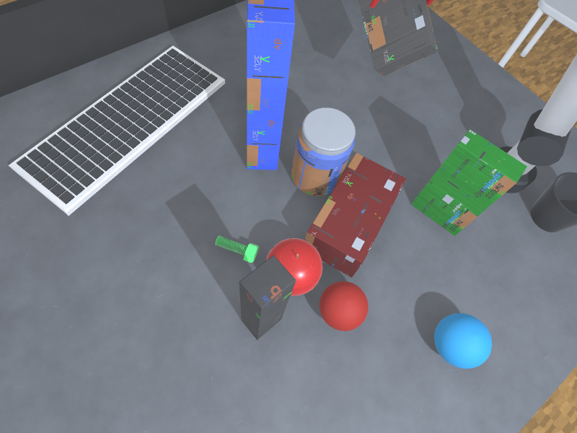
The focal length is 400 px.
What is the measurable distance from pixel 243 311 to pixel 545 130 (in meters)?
0.504

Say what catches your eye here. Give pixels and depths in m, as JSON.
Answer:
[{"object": "box", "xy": [265, 296], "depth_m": 0.389}, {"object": "jar", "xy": [322, 151], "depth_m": 0.548}, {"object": "ball", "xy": [343, 306], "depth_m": 0.514}]

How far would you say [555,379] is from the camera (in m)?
0.562

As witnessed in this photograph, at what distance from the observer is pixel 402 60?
0.580 meters

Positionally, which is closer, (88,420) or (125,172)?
(88,420)

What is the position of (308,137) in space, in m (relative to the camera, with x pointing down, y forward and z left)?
(-0.109, 0.549, -0.027)

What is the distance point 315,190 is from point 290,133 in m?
0.135

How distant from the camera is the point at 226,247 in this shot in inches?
23.25

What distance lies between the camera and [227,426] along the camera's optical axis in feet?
1.637

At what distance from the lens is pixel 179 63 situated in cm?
74.1

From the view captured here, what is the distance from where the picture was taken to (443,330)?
1.729 ft

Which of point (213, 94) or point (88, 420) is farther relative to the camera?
point (213, 94)

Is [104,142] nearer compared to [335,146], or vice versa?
[335,146]

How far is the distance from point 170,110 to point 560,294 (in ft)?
2.299

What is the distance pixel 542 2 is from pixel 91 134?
1.693 m

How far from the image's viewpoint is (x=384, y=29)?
58.4cm

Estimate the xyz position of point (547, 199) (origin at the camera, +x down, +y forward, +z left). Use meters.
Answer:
(-0.027, 0.630, -0.410)

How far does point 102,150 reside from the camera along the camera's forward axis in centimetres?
64.0
